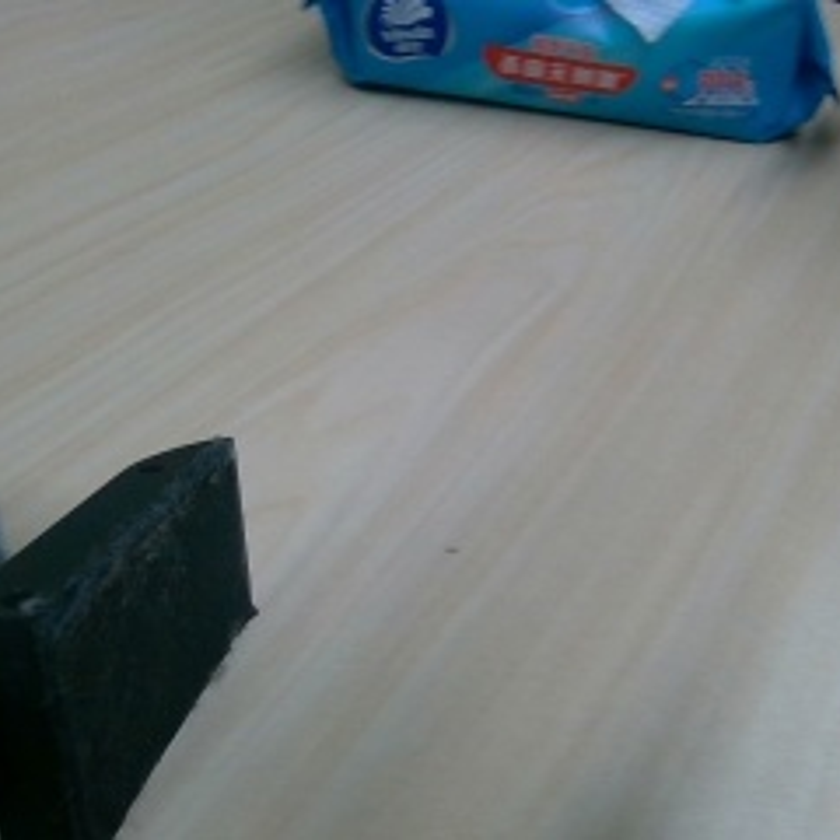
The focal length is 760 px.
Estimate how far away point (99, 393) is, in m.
0.20
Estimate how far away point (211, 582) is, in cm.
8.3
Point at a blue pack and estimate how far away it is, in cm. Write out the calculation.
Location: (712, 68)
Endpoints: (344, 70), (831, 70)
Size in pixels = 831 - 344 = 487 px
Physical size ~ 19.9 cm
Depth = focal length * physical size / size in pixels = 760 * 19.9 / 487 = 31.1 cm
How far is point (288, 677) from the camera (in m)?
0.16
